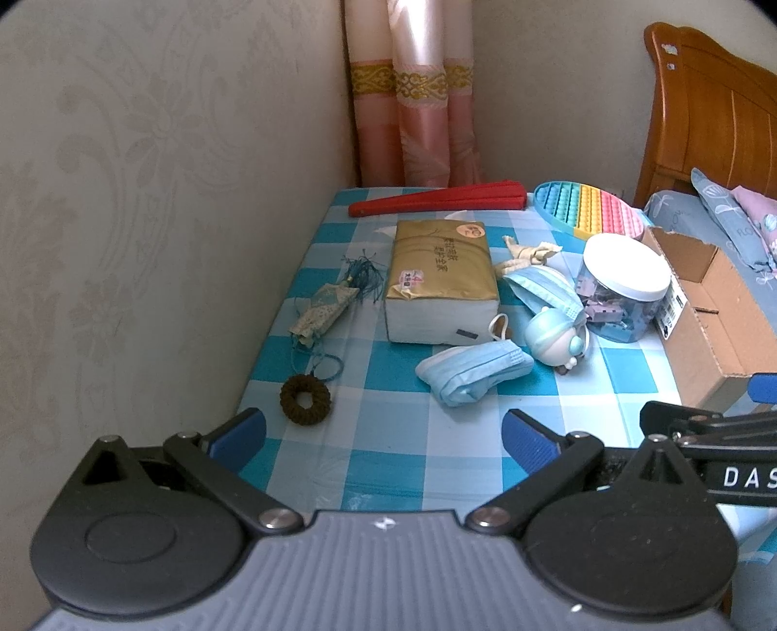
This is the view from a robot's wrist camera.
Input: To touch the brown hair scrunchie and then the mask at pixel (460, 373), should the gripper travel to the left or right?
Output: Right.
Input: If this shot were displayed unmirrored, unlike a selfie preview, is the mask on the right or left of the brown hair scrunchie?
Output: Right.
